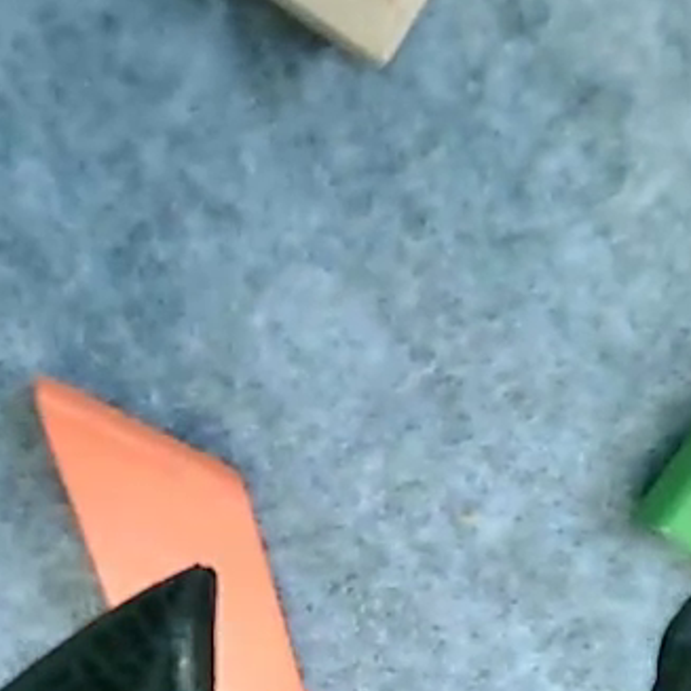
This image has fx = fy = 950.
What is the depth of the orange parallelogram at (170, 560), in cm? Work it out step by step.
Physical span ≈ 2.5 cm
Edge pixels: (100, 586), (259, 528)
Span in pixels = √((259 - 100)² + (586 - 528)²) = 169 px
Distance from the camera = focal length × physical span / span in pixels = 950 × 2.5 / 169 = 14.1 cm
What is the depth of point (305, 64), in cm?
13.4
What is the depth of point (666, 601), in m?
0.17
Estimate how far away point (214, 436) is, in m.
0.15
